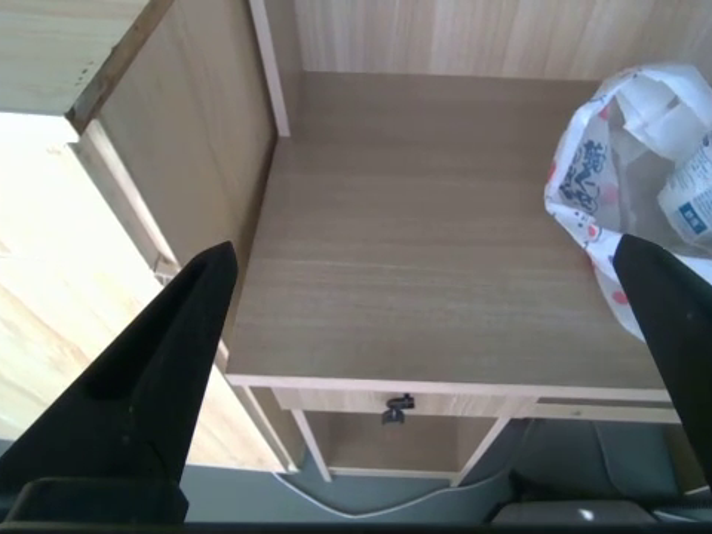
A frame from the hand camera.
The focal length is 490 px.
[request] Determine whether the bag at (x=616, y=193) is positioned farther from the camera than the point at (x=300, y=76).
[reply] No.
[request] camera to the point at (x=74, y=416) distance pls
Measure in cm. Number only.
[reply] 7.7
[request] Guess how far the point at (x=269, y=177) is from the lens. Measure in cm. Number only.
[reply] 59.8
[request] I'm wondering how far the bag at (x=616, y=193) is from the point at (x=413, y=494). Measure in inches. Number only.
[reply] 30.1
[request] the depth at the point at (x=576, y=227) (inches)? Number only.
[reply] 18.6
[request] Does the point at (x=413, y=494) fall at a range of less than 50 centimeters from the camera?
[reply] No.
